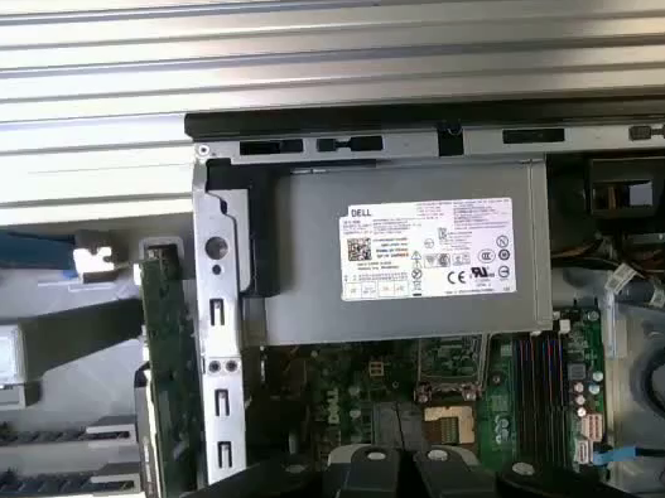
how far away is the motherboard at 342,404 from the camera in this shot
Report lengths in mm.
About 363 mm.

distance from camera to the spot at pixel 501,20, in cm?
About 37.1 cm.

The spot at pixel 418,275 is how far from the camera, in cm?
About 22.1 cm.

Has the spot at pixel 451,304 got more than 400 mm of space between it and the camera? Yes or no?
No.

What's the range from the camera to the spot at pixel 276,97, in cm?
About 38.2 cm.

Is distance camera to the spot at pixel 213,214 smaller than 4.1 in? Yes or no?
No.

